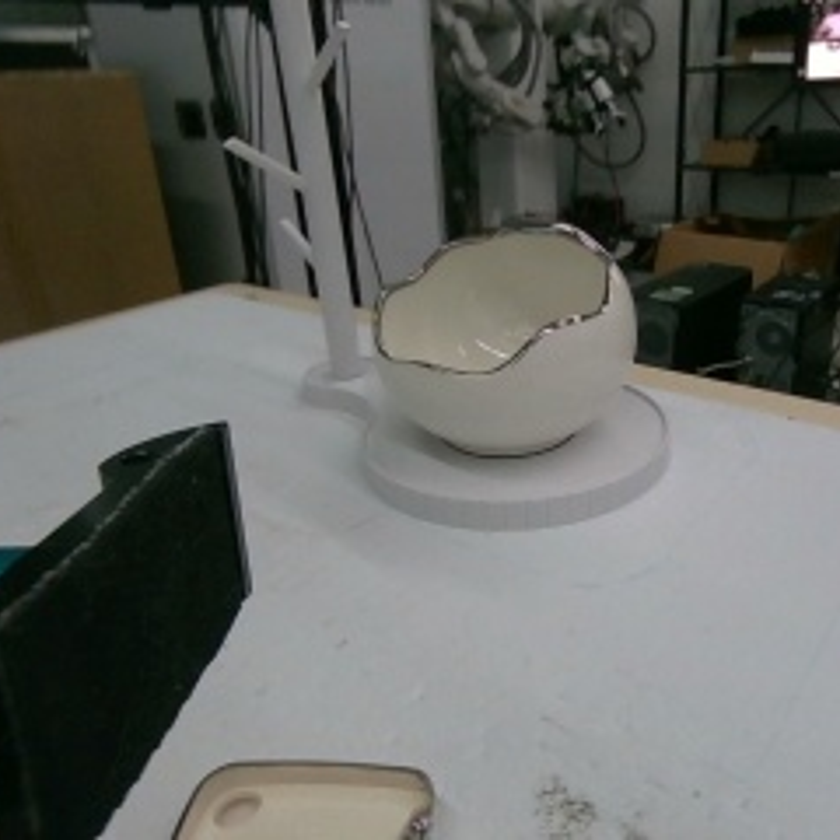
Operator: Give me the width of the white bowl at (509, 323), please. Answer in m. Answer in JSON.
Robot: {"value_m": 0.125}
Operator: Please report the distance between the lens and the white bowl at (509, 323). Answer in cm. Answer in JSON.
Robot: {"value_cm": 43.4}
